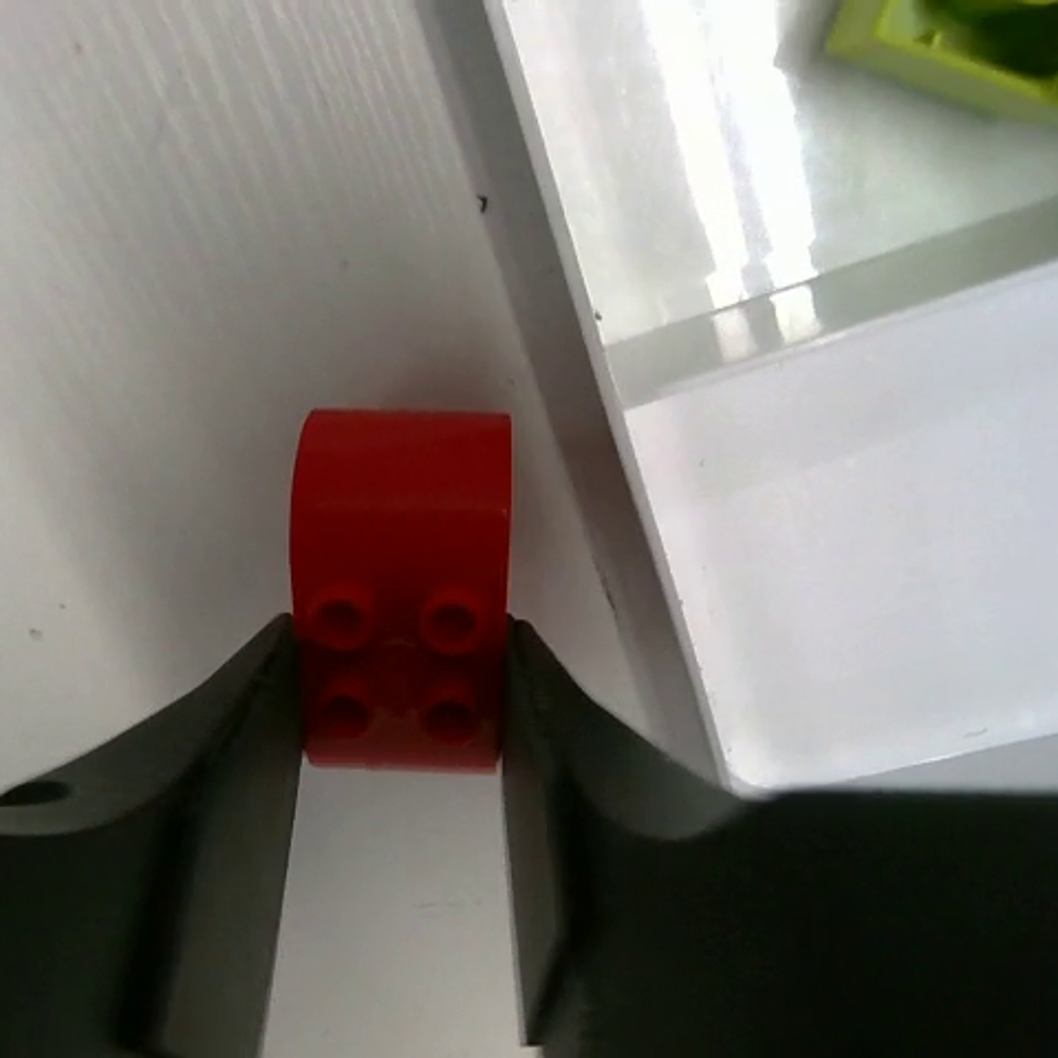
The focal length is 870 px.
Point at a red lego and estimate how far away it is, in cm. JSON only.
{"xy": [400, 519], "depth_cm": 12.4}
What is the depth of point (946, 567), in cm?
15.6
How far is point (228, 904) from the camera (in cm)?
9.0
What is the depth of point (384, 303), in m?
0.146
